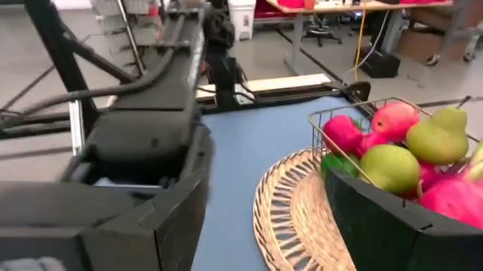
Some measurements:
Would a gripper nudging the red fruit at (x=373, y=139) straight to the image's vertical midline push it left or right?
[1] right [2] left
2
If this photo were printed and then turned round through a full circle, which side would the red fruit at (x=373, y=139) be on, right or left?
[1] right [2] left
1
